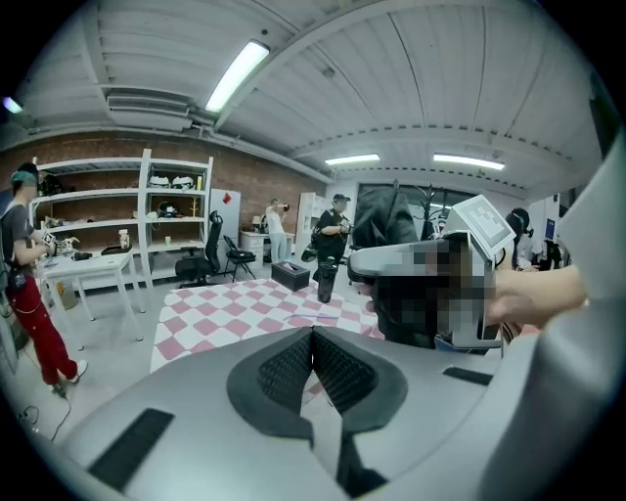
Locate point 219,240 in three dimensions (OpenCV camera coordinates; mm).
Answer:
(-1686, -212, 2391)

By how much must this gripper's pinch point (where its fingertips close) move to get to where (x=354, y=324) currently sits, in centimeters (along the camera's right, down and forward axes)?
(16.2, 24.9, 46.1)

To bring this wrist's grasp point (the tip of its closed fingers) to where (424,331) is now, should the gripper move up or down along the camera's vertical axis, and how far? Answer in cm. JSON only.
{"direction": "down", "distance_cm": 2.2}

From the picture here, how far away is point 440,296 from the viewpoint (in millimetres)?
113

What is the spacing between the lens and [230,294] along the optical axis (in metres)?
0.663

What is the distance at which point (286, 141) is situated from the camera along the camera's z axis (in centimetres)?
297.8

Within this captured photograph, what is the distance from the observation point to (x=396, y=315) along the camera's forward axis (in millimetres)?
125

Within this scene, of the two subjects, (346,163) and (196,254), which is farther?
(346,163)

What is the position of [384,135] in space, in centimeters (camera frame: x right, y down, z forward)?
(124.1, -203.8, 204.5)

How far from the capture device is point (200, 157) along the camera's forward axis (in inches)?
86.86

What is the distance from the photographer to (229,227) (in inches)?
97.37

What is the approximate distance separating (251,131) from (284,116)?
953mm

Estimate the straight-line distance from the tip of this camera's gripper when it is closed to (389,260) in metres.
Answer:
0.080

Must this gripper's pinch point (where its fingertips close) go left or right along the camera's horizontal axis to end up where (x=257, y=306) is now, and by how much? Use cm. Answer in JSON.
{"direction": "left", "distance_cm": 25.5}

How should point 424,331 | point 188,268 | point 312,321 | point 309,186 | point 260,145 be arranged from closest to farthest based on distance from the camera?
point 424,331 → point 312,321 → point 188,268 → point 260,145 → point 309,186

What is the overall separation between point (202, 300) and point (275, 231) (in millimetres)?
2644

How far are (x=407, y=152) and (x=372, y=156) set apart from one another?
3.130 ft

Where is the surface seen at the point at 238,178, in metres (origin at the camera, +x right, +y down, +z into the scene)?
(-1.694, -1.651, 2.915)

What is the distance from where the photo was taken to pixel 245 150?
2.604 meters

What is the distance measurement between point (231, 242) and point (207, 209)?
0.667 metres

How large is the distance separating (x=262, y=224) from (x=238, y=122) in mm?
2248

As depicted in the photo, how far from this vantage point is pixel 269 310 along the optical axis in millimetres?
595

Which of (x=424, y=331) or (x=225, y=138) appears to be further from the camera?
(x=225, y=138)

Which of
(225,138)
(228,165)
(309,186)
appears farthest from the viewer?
(309,186)

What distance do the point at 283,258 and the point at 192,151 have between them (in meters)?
2.988

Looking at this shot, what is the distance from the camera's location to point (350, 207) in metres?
4.803
